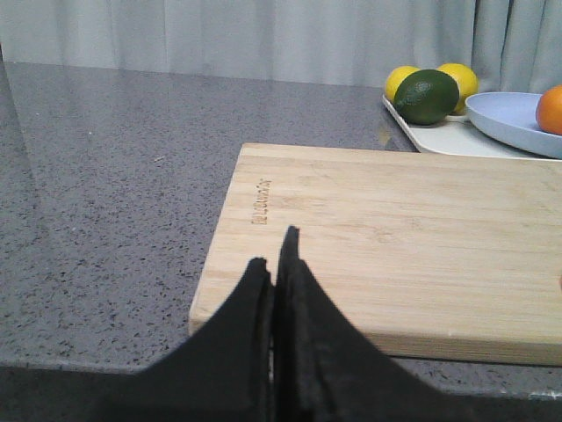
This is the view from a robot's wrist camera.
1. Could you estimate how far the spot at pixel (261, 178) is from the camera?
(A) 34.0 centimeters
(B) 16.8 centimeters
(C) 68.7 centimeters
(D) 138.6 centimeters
A
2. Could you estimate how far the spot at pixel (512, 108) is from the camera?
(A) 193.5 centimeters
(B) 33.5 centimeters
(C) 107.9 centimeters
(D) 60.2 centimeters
D
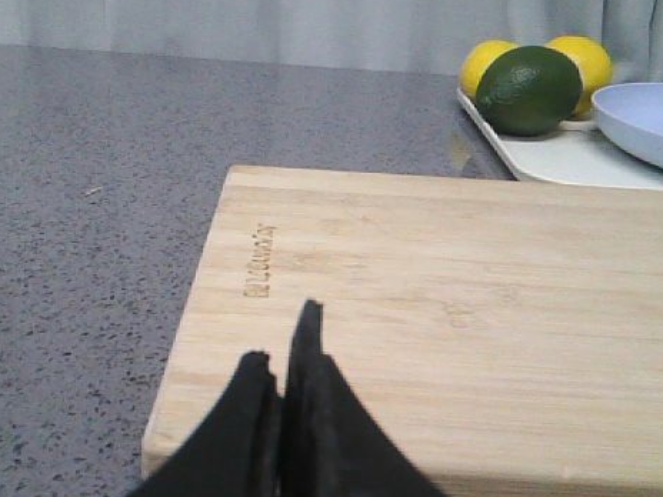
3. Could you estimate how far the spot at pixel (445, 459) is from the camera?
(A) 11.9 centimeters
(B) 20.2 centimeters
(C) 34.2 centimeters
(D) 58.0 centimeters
B
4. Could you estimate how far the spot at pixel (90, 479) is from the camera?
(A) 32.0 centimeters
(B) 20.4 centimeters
B
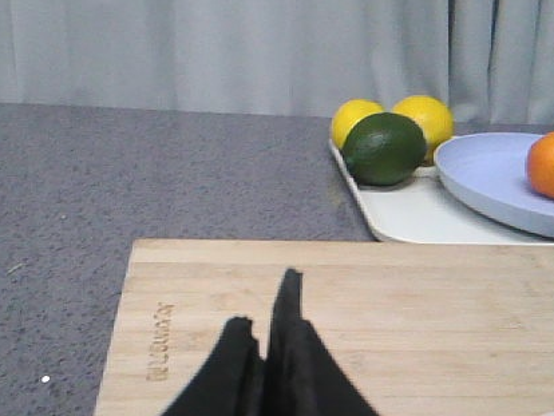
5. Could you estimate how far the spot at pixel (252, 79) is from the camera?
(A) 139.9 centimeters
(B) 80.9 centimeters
B
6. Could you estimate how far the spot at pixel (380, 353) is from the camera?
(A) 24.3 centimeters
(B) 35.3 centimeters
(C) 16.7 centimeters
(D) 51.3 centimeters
B
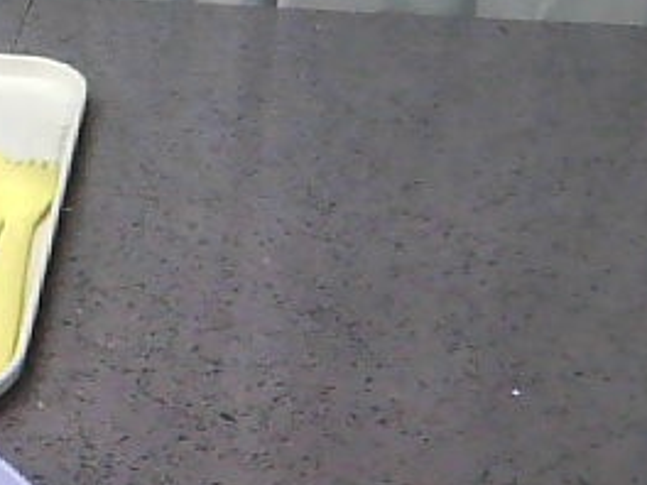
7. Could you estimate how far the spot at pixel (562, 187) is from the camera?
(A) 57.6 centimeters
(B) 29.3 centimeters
A
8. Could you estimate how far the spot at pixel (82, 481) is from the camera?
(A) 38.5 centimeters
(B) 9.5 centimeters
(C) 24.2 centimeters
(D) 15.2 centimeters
A
